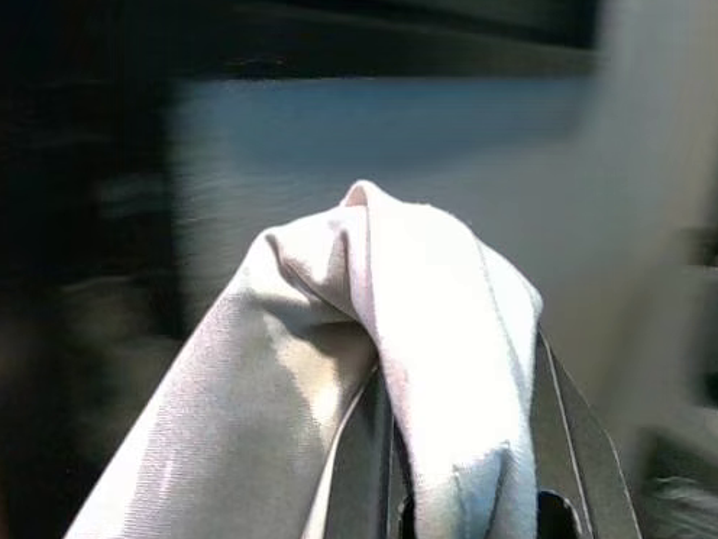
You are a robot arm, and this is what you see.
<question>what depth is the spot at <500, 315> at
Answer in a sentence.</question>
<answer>The spot at <500, 315> is at a depth of 8.0 centimetres.</answer>
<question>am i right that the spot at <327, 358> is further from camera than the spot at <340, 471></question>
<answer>Yep</answer>
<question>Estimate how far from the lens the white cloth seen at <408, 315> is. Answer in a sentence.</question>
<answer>The white cloth seen at <408, 315> sits 7.8 centimetres from the camera.</answer>
